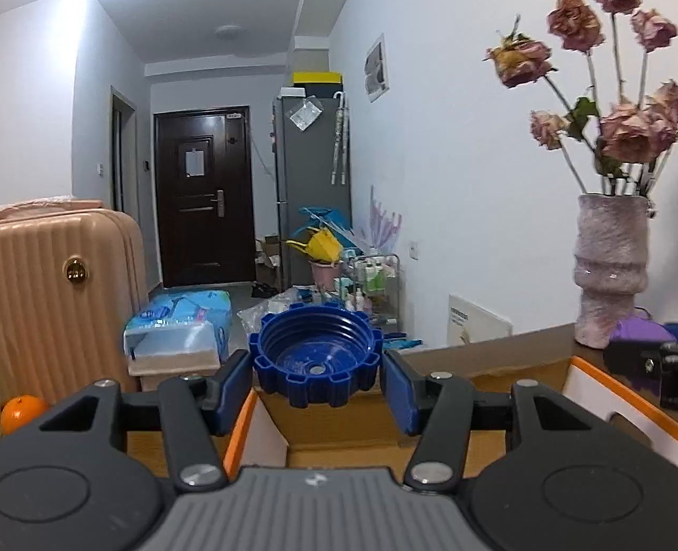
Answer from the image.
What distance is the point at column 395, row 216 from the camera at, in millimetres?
approximately 2082 millimetres
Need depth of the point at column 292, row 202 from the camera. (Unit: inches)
approximately 114.2 inches
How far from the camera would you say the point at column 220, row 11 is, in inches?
approximately 109.0 inches
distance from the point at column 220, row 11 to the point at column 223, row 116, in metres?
approximately 1.547 metres
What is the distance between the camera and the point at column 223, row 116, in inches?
approximately 165.8 inches
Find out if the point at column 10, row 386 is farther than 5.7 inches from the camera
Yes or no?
yes
